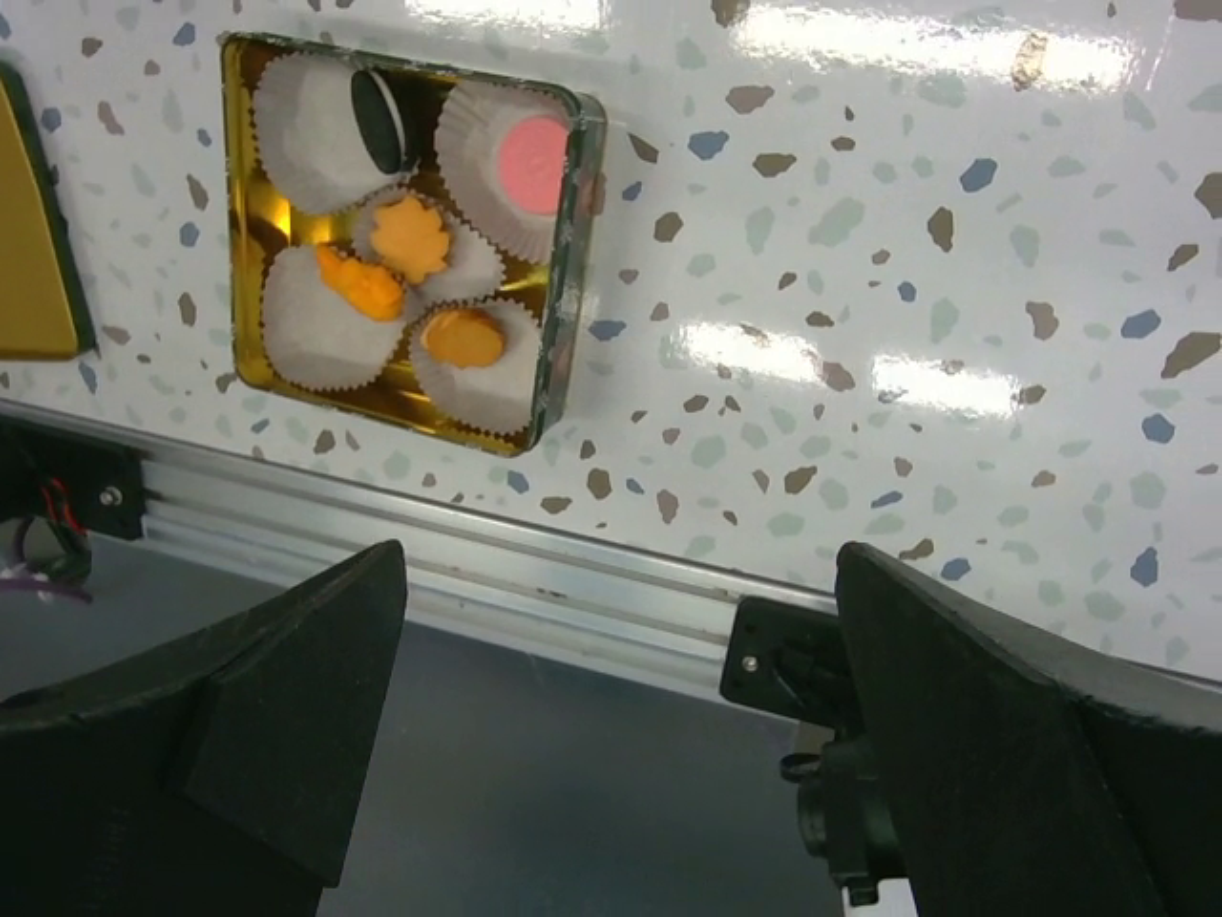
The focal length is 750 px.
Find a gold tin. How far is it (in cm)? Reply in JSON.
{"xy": [264, 224], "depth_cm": 38.8}
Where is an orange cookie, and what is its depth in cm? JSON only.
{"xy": [464, 339], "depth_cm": 38.5}
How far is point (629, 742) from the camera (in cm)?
48.8
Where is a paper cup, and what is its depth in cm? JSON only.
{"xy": [325, 348], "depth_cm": 42.8}
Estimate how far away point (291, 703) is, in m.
0.098
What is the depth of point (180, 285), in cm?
44.9
